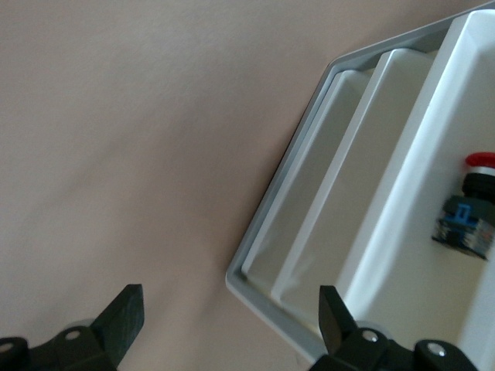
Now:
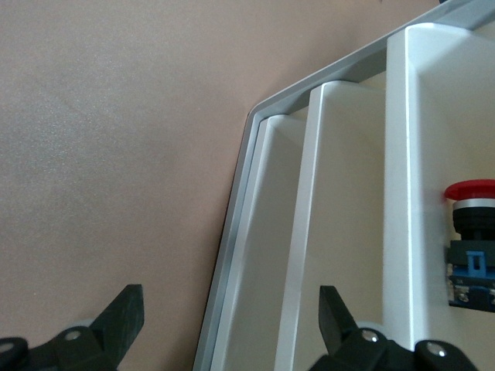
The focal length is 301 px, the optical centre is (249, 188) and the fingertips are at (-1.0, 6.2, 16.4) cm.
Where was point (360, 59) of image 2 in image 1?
[429, 33]
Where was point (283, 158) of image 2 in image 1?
[346, 107]
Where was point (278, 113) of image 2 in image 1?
[352, 68]
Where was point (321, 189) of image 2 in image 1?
[362, 135]
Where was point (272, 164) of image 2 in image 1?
[336, 110]
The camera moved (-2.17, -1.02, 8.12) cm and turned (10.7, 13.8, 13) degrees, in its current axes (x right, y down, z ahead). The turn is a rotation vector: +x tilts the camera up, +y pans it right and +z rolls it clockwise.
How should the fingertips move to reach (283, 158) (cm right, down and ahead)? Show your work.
Same point in image 1: (346, 107)
Lens distortion: small
With the camera's turn undone = (346, 107) rotated by (-10.7, -13.8, -13) degrees = (256, 157)
Parallax in x = 256 - 283 = -27 px
Pixels from centre = 256 - 249 = 7 px
Depth = (focal length * move right - pixels from centre * move ahead) / parallax = (301 * (-2.17) - 7 * 8.12) / (-27) = (-653.17 - 56.84) / (-27) = -710.01 / (-27) = 26.3 cm
Right of the camera = (x - centre x) * depth / focal length = (283 - 249) * 26.3 / 301 = 3.0 cm
Down from the camera = (y - centre y) * depth / focal length = (158 - 188) * 26.3 / 301 = -2.6 cm
From the fingertips = (right, down, depth) - fingertips = (3.0, -2.6, 26.3) - (-1.0, 6.2, 16.4) = (4.0, -8.8, 9.9) cm
Between the fingers? no
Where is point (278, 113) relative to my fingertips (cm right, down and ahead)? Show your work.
Same point in image 1: (352, 68)
Lens distortion: small, but there's too little parallax to triangulate reliably
Estimated depth ≈ 28.5 cm
Right of the camera = (x - centre x) * depth / focal length = (278 - 249) * 28.5 / 301 = 2.7 cm
Down from the camera = (y - centre y) * depth / focal length = (113 - 188) * 28.5 / 301 = -7.1 cm
From the fingertips = (right, down, depth) - fingertips = (2.7, -7.1, 28.5) - (-1.0, 6.2, 16.4) = (3.7, -13.3, 12.1) cm
Between the fingers? no
